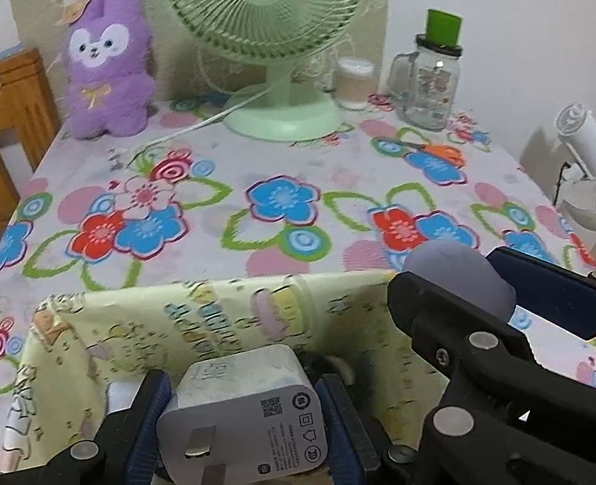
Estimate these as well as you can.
depth of the surface at (361, 95) (mm)	561
the surface at (230, 184) depth (from camera) (mm)	403
depth at the surface at (310, 90) (mm)	559
sensor-to-surface at (331, 287) distance (mm)	190
camera-to-surface at (149, 98) distance (mm)	473
